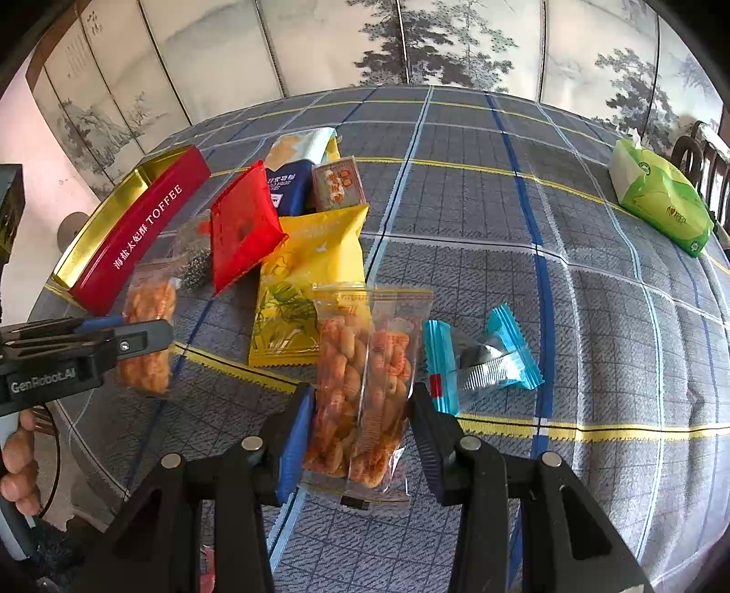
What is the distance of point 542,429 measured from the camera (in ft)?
0.34

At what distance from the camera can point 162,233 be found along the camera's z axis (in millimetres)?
246

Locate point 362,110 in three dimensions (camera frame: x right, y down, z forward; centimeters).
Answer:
(0.4, -30.3, 33.4)

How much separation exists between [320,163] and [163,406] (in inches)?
7.86

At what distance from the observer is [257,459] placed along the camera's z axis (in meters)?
0.07

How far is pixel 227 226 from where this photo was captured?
0.567 feet

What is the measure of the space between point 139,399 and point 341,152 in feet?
0.95

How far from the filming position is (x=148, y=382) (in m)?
0.12

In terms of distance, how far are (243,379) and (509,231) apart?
194mm

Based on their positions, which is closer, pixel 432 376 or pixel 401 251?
pixel 432 376

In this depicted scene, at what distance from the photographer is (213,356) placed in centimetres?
15.3

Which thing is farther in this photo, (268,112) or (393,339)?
(268,112)

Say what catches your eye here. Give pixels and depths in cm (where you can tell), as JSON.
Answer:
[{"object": "grey checked tablecloth", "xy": [593, 319], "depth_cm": 12.6}, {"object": "yellow packet", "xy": [315, 256], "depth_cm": 14.8}, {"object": "green tissue pack", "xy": [662, 201]}, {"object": "blue-ended wrapped candy", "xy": [479, 361], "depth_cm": 10.7}]

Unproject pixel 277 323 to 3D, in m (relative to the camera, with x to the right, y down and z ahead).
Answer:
(-0.045, 0.004, 0.149)

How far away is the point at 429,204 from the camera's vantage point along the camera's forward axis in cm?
19.5

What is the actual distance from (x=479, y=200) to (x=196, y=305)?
22.7 centimetres

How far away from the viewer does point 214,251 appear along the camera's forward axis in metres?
0.17
